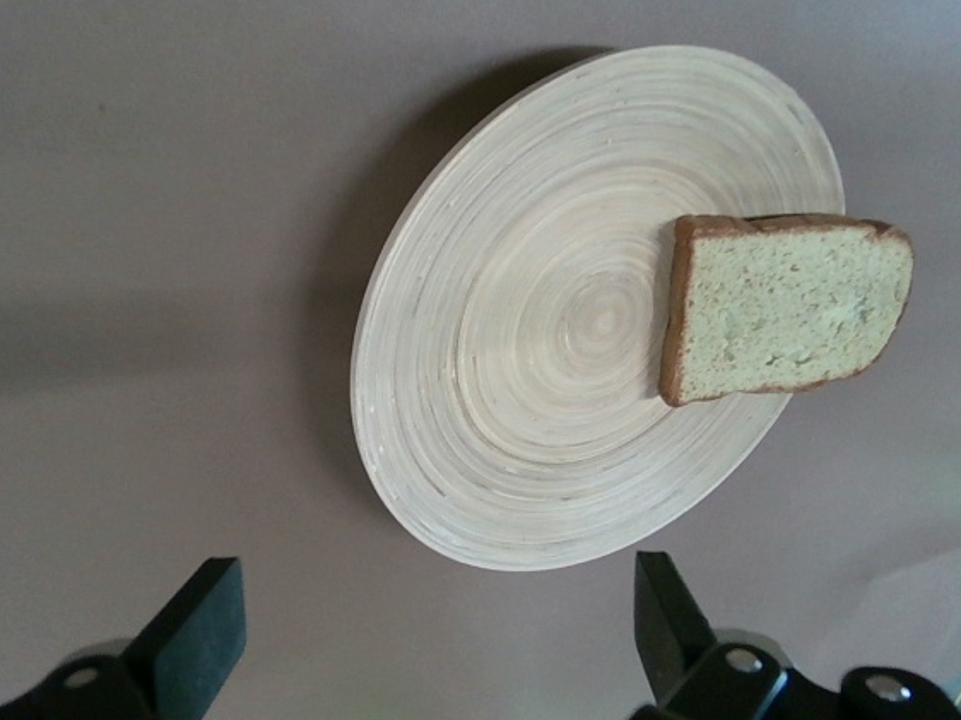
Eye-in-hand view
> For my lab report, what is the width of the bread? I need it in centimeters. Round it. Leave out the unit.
14
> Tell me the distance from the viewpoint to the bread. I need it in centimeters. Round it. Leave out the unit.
38
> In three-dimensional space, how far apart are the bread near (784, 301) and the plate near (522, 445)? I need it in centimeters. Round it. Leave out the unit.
17
